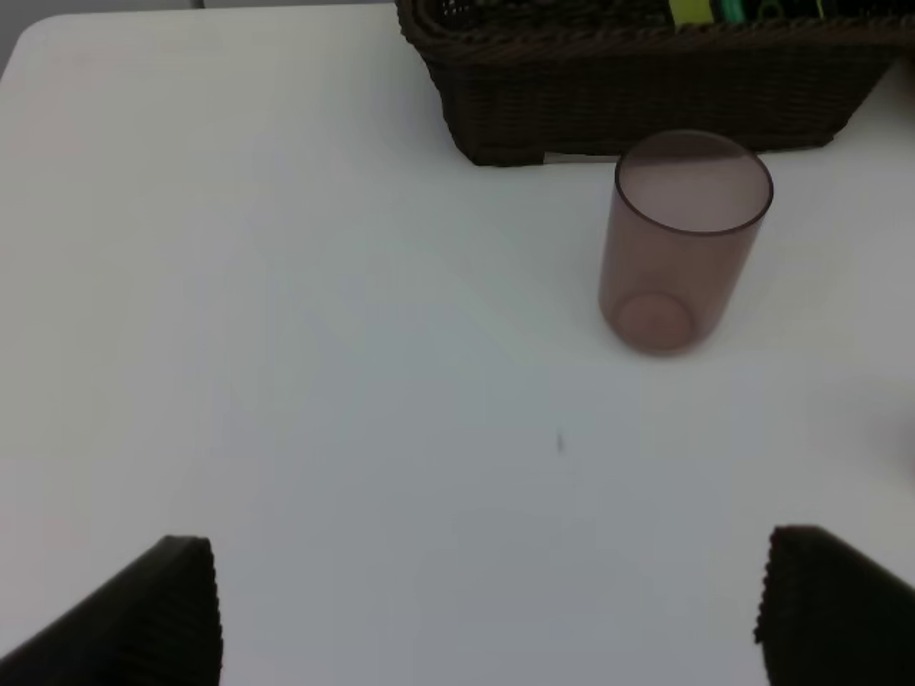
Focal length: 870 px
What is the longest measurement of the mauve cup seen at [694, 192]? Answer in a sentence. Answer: The estimate for the length of the mauve cup seen at [694, 192] is 11.1 centimeters.
